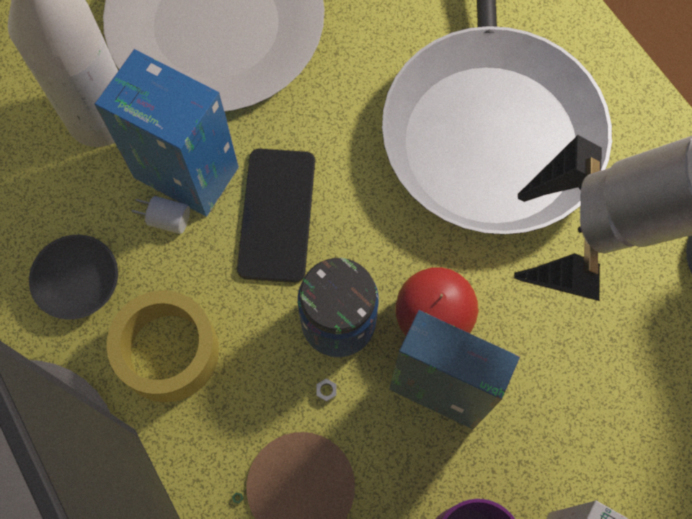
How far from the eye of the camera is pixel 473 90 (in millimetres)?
1027

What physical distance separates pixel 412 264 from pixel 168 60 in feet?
1.19

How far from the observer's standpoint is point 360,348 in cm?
92.2

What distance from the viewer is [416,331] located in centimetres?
76.6

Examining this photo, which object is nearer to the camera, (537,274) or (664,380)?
(537,274)

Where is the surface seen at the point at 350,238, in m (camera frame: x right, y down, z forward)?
(0.005, -0.022, 0.976)

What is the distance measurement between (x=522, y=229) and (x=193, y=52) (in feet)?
1.37

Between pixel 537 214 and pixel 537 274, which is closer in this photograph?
pixel 537 274

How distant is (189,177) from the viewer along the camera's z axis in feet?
2.91

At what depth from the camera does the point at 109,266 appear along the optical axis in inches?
37.55

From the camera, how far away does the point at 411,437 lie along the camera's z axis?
91.1 centimetres

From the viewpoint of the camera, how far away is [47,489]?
1.381ft

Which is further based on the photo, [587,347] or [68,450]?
[587,347]

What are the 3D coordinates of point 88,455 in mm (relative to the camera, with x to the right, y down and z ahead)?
(-152, 116, 545)

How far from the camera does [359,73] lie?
1038 millimetres

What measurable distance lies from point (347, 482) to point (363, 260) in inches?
8.98

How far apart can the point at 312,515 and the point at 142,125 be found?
15.67 inches
